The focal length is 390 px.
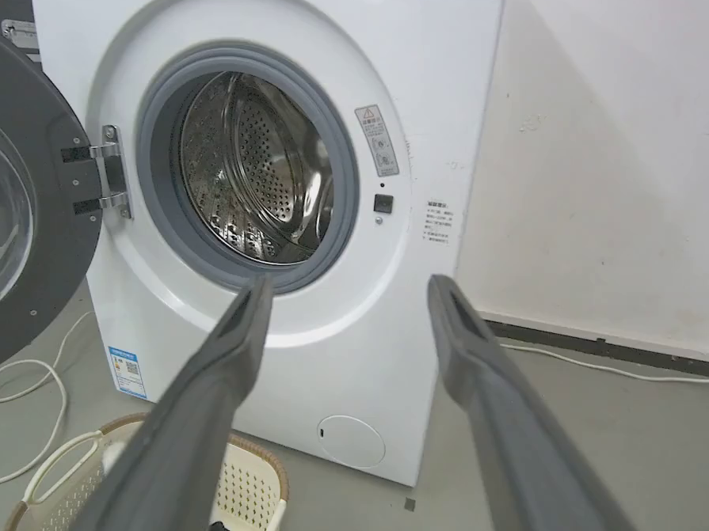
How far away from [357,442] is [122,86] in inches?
24.48

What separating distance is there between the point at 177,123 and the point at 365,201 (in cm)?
31.5

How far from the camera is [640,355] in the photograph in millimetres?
970

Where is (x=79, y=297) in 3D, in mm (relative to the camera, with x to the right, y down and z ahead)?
(-814, 96, 1114)

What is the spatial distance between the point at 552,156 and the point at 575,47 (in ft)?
0.691

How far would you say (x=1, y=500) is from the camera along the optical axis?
56.6cm

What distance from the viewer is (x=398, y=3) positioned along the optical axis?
1.198 ft

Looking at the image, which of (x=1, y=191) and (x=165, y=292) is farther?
(x=165, y=292)

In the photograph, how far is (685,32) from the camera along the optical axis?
2.300 ft

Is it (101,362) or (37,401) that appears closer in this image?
(37,401)

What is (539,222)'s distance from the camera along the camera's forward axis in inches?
36.11

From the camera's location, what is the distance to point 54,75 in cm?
51.3

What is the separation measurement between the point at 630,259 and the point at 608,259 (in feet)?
0.141

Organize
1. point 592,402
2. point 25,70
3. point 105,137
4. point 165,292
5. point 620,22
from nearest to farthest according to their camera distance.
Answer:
point 25,70, point 105,137, point 165,292, point 620,22, point 592,402

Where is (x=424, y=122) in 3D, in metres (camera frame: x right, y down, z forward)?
(0.071, -0.147, 0.400)

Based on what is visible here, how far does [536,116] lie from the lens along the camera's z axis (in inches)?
32.67

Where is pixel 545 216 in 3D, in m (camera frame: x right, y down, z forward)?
(0.438, -0.114, 0.907)

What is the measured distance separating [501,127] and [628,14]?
0.289 metres

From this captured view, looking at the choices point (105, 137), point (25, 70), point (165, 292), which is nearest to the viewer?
point (25, 70)

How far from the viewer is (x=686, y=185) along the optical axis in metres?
0.805

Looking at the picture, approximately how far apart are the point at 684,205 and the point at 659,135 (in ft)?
0.529

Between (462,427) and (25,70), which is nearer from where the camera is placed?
(25,70)

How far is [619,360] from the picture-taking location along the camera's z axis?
0.989m
